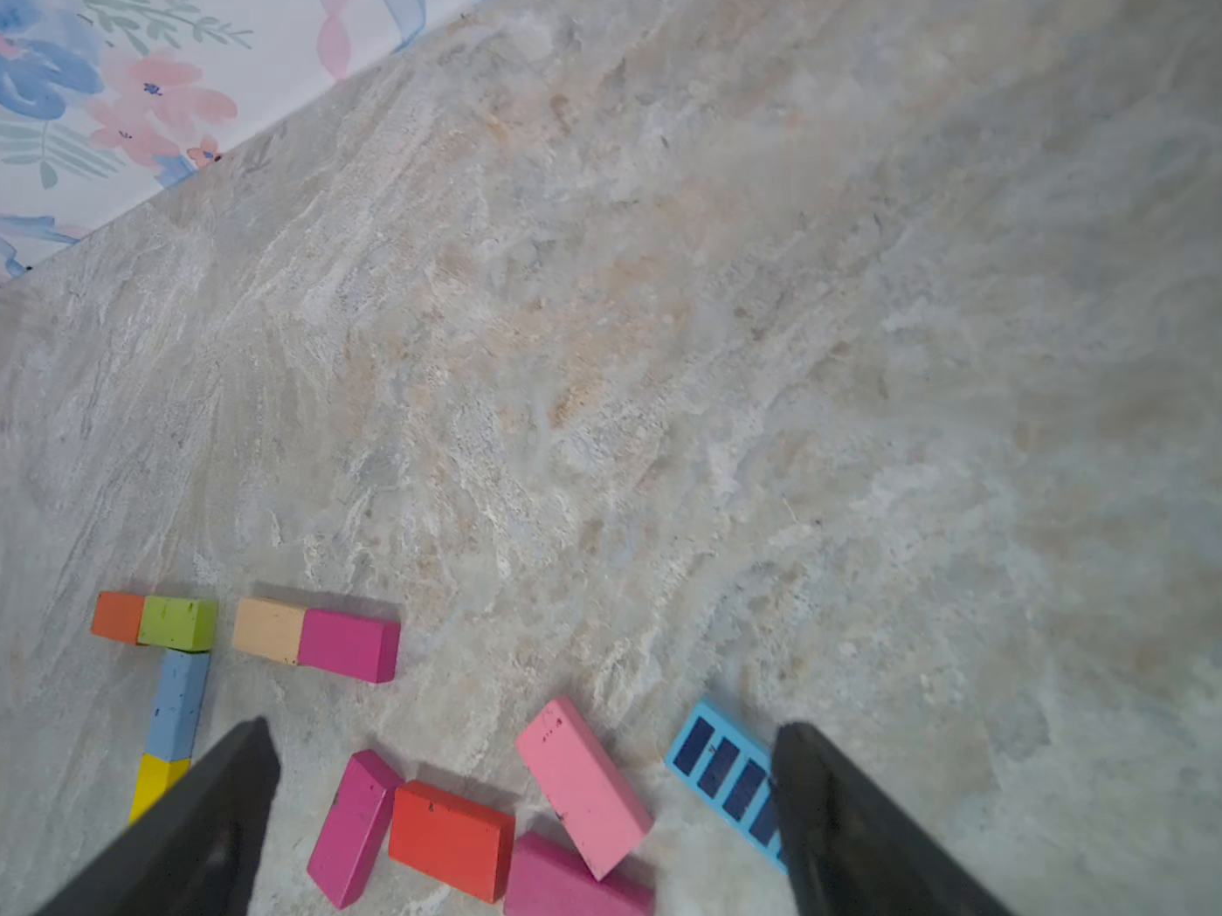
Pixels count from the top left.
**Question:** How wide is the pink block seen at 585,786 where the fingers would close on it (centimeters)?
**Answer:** 3.3 centimeters

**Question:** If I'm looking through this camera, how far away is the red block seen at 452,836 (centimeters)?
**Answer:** 27.6 centimeters

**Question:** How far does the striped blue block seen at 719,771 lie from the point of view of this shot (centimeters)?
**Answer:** 23.3 centimeters

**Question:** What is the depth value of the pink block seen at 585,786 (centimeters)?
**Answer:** 25.4 centimeters

